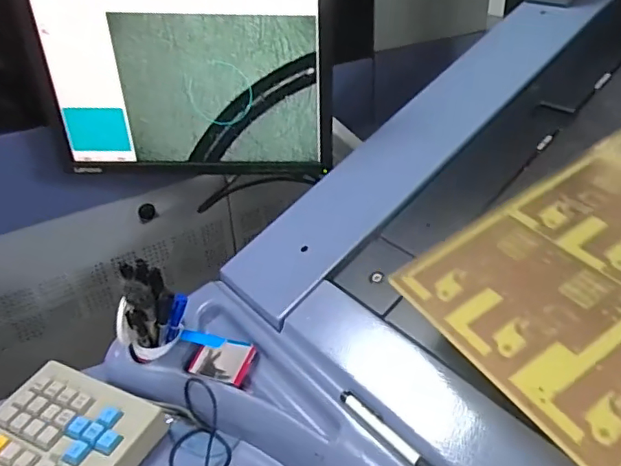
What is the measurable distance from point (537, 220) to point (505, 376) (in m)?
0.163

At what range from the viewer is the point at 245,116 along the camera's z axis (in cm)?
72.9

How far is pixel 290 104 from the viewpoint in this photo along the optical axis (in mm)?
715

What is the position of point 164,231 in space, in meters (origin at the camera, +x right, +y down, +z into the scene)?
(-0.286, -0.007, 1.101)

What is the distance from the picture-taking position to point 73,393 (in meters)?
0.576

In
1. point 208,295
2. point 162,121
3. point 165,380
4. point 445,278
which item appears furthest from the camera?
point 162,121

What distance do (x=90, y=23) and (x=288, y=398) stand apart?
50.8 cm

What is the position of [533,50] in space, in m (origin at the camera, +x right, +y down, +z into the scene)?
(0.320, -0.262, 0.724)

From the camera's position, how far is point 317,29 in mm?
655

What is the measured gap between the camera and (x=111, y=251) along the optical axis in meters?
1.067

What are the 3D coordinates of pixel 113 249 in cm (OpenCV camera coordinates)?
(-37.1, 2.7, 106.6)

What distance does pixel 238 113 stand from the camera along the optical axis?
72.9 centimetres

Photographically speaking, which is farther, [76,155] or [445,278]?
[76,155]

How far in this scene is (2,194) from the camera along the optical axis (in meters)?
1.066

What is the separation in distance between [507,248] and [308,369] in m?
0.226

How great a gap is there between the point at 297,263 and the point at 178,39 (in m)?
0.320

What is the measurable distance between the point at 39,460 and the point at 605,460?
0.475 m

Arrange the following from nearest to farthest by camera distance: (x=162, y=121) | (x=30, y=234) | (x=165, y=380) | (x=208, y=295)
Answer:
(x=165, y=380), (x=208, y=295), (x=162, y=121), (x=30, y=234)

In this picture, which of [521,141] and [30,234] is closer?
[521,141]

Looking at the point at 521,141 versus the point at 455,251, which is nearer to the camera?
the point at 455,251

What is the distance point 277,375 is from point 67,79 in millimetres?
479

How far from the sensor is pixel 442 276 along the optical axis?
0.450 m

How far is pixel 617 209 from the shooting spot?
1.472 feet
